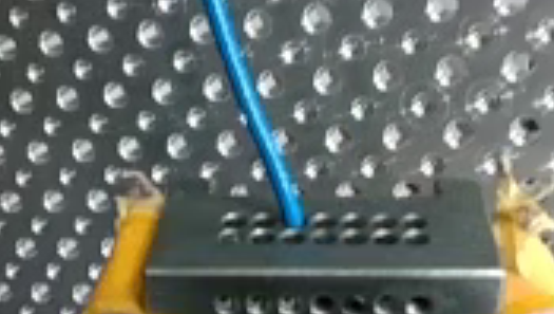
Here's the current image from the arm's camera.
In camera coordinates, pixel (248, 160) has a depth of 12.7 inches.
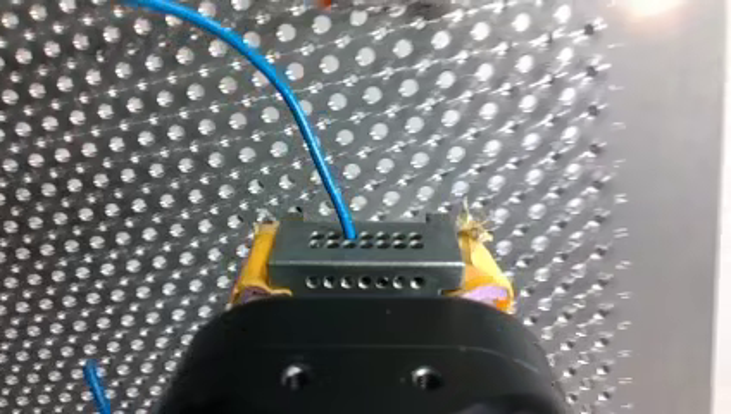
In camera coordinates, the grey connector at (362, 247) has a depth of 4.5 inches.
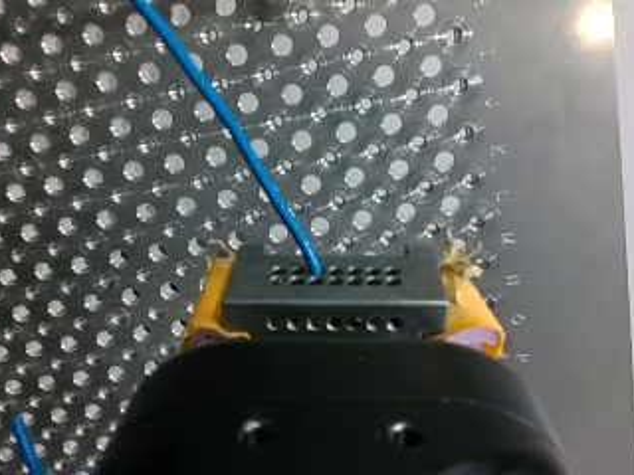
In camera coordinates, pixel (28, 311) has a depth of 12.2 inches.
